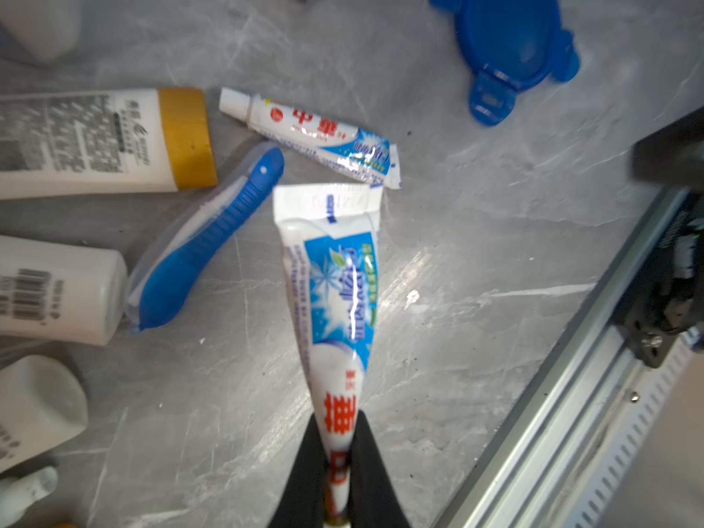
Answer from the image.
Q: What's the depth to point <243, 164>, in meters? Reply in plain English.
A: Point <243, 164> is at a depth of 0.146 meters.
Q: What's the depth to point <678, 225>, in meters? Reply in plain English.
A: Point <678, 225> is at a depth of 0.285 meters.
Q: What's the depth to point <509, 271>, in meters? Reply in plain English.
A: Point <509, 271> is at a depth of 0.225 meters.
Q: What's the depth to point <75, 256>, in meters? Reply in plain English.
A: Point <75, 256> is at a depth of 0.115 meters.
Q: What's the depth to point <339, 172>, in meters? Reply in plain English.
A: Point <339, 172> is at a depth of 0.171 meters.
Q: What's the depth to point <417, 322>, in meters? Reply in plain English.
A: Point <417, 322> is at a depth of 0.201 meters.
